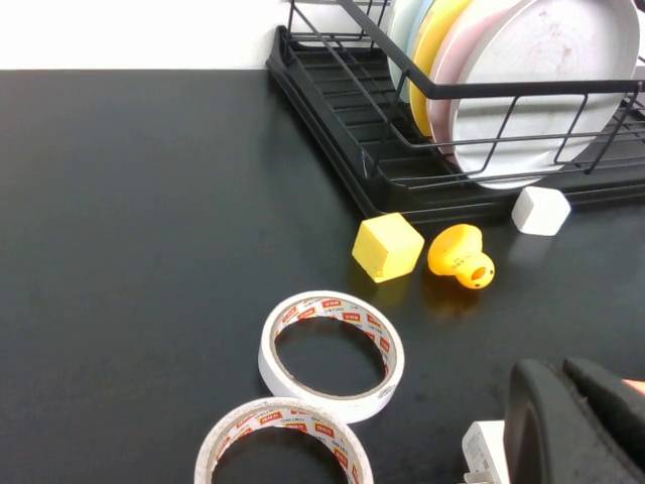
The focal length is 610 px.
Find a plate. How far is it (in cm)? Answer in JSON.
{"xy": [545, 39], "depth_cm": 51.6}
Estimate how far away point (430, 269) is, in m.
0.48
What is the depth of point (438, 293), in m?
0.47
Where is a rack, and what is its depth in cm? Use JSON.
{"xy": [333, 75], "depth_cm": 69.7}
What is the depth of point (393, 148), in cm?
59.4
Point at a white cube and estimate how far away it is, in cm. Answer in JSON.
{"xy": [542, 209], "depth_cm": 53.7}
